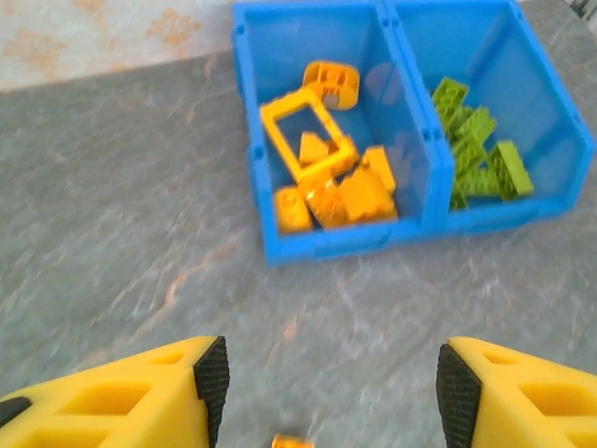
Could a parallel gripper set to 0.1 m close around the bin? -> no
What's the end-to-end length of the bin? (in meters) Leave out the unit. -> 0.252
